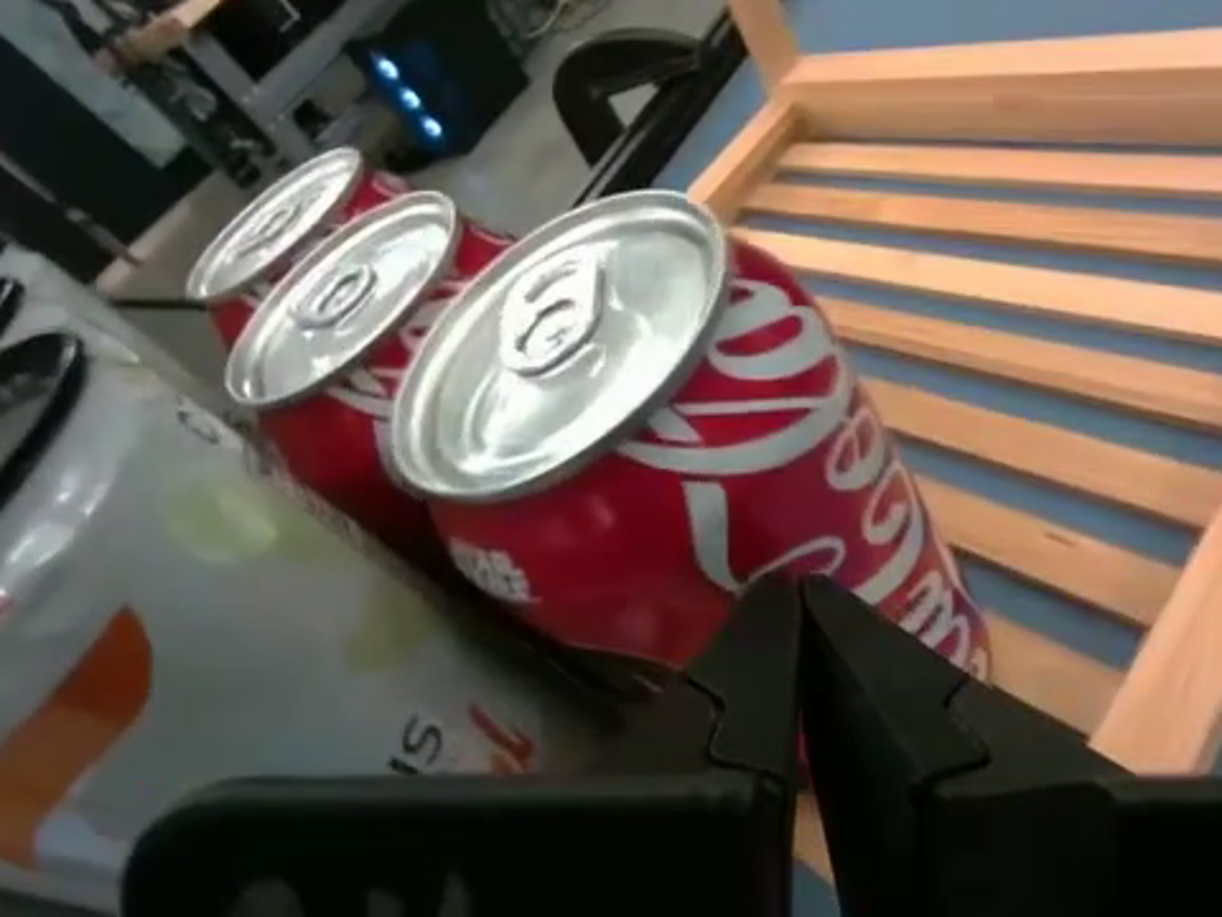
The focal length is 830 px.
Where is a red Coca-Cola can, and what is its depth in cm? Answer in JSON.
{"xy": [642, 447], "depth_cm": 10.2}
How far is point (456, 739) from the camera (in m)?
0.119
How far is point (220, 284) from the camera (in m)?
0.189
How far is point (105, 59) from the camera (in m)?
2.209
